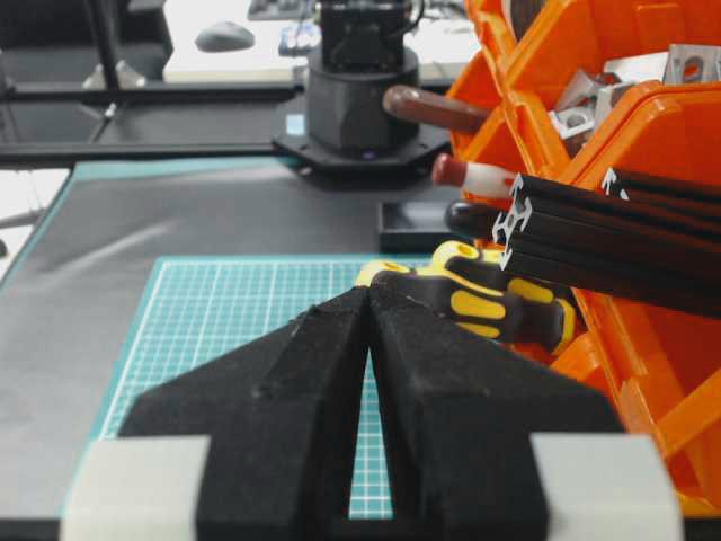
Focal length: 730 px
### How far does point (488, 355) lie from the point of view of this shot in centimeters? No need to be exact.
Looks like 10 cm.

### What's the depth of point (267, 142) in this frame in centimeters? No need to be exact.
75 cm or so.

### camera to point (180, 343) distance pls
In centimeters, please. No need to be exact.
About 53 cm.

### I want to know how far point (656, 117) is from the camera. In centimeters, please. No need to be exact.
It's roughly 21 cm from the lens.

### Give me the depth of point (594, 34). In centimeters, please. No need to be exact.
About 30 cm.

